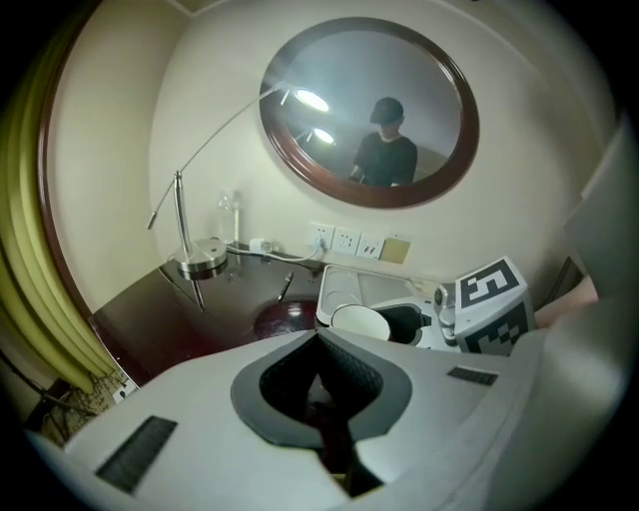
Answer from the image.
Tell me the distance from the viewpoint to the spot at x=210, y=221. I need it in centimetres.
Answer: Roughly 59.8 centimetres
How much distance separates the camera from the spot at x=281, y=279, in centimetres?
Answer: Roughly 43.9 centimetres
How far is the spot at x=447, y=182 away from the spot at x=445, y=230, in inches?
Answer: Roughly 7.2 inches
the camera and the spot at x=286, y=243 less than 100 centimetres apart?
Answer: Yes
